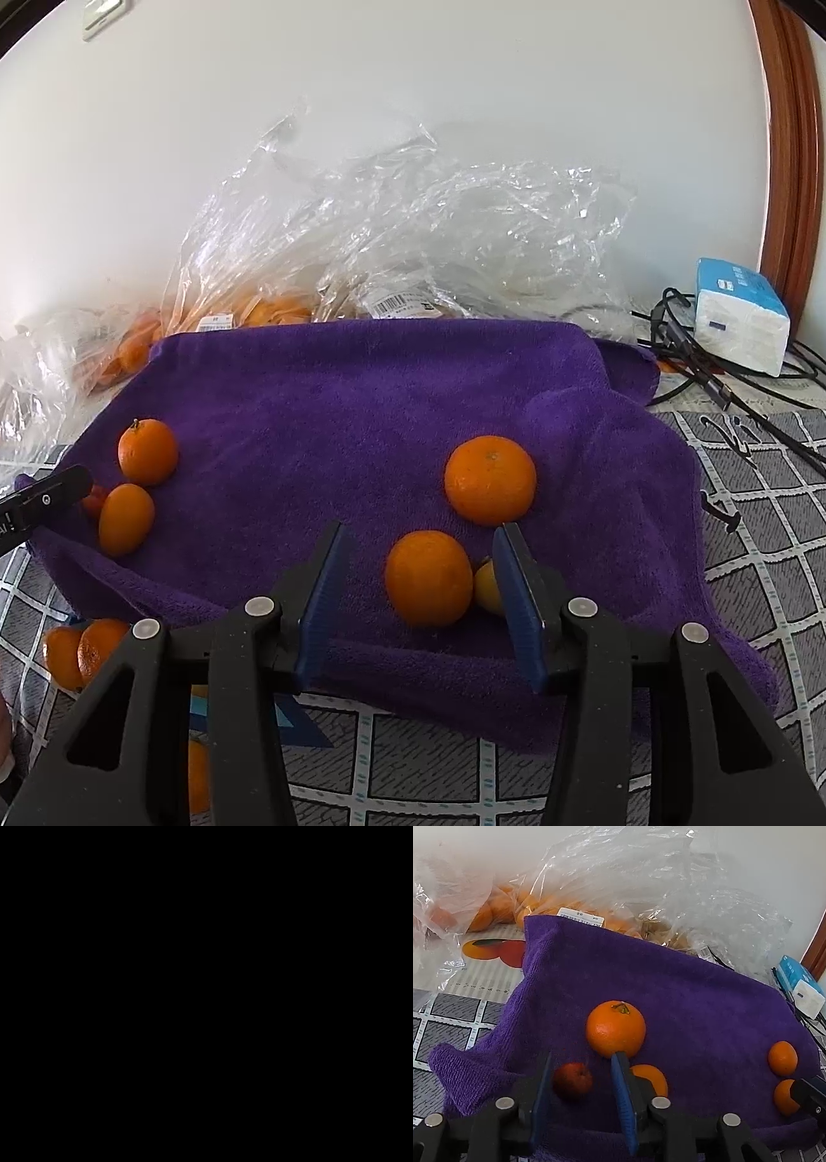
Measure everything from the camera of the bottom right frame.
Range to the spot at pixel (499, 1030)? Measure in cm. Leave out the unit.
12.1

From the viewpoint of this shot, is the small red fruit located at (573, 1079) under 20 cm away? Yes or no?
Yes

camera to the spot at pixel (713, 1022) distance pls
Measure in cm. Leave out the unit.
24.5

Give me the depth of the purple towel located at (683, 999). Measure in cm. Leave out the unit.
25.8

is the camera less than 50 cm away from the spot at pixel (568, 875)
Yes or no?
Yes

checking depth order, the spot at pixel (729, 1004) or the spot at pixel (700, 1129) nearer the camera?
spot at pixel (700, 1129)

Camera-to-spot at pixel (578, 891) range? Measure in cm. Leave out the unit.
28.7

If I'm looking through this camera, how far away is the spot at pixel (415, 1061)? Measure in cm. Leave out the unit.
10.9

